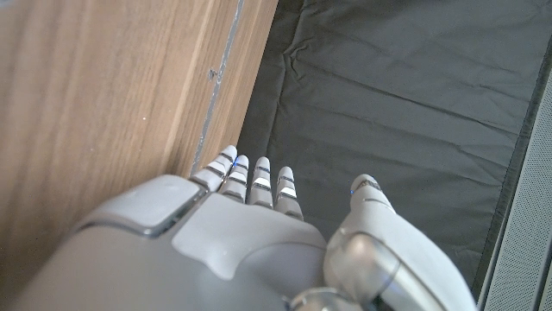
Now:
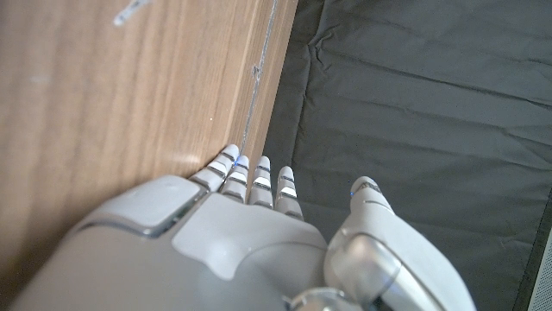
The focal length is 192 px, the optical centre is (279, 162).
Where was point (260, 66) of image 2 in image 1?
[219, 70]
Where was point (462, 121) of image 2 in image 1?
[423, 137]
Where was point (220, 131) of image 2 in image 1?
[160, 132]
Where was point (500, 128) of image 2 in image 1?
[456, 145]
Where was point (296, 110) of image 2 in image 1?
[269, 116]
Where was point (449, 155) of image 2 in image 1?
[411, 168]
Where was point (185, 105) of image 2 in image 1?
[99, 102]
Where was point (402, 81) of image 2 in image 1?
[370, 96]
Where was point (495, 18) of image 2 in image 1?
[453, 46]
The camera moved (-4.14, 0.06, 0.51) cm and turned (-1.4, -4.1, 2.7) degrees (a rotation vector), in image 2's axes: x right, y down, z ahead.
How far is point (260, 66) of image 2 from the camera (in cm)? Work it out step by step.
Match in image 1: (219, 70)
Lens distortion: small, but non-square pixels can throw off triangulation
Depth ≈ 26.6 cm
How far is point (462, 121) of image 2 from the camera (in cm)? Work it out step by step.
Match in image 1: (423, 137)
Lens distortion: small
Corrected for the turn = (423, 137) rotated by (1.4, 4.1, -2.7) degrees = (445, 123)
Parallax in x = 445 - 462 = -17 px
Pixels from centre = 445 - 279 = 166 px
Depth = (focal length × move right - pixels from centre × move ahead) / parallax = (192 × (-4.14) - 166 × 0.51) / (-17) = (-794.88 - 84.66) / (-17) = -879.54 / (-17) = 51.7 cm
